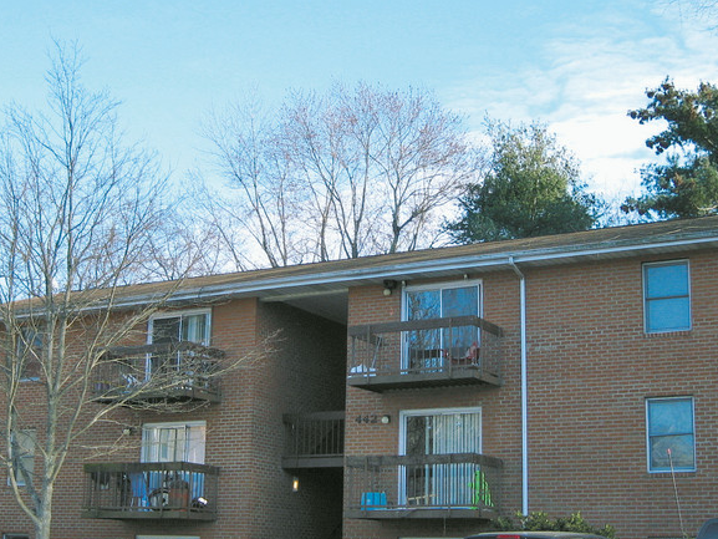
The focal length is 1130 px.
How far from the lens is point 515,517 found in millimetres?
20900

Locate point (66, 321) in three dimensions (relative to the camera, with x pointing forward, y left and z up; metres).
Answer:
(21.45, 5.52, -0.99)

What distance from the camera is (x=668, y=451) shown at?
66.8ft

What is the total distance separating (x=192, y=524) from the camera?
982 inches

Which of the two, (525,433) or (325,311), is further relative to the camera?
(325,311)

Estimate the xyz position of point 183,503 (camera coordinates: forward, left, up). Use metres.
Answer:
(23.96, 3.71, -4.95)

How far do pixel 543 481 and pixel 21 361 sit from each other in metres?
9.82

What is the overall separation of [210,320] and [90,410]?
3.36 meters

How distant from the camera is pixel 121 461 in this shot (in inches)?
1038

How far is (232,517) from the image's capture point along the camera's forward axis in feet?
80.2

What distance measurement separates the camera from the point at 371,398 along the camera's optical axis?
23.6 meters

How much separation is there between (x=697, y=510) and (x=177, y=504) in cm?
1062

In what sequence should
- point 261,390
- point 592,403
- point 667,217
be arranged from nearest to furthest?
point 592,403
point 261,390
point 667,217

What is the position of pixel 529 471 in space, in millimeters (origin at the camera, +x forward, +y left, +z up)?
(21409, -3231, -3821)

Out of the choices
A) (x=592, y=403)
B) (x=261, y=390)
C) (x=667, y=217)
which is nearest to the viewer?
(x=592, y=403)

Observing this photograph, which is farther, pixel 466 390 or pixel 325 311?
pixel 325 311

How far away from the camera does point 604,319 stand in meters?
21.4

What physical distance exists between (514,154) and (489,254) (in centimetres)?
2145

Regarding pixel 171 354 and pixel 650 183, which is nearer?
pixel 171 354

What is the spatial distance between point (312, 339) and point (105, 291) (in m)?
6.55

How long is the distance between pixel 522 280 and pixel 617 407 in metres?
3.17

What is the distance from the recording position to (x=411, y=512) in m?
21.3

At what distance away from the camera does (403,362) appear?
22.6 metres
